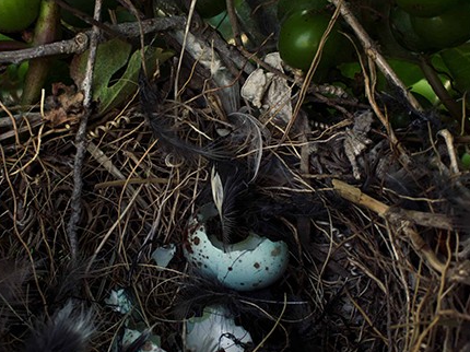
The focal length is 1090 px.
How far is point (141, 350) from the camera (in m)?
0.22
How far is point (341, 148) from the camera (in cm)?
21.0
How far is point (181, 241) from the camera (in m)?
0.23
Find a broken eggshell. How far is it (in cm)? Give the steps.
Location: (234, 257)
Opposite edges: (186, 238), (283, 273)
Apparent span = √((283 − 186)² + (273 − 238)²) = 103 px
Physical span ≈ 2.1 cm
Distance = focal length × physical span / apparent span = 1090 × 2.1 / 103 = 22.2 cm
